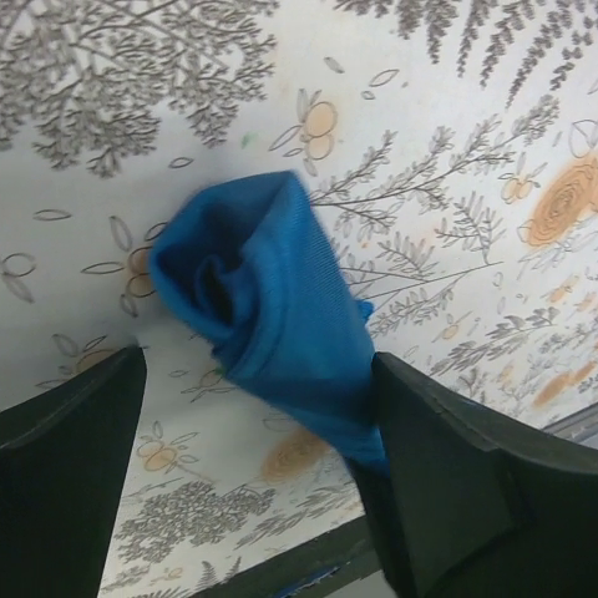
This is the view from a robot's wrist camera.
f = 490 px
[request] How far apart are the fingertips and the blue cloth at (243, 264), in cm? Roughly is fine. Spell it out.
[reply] Four centimetres.
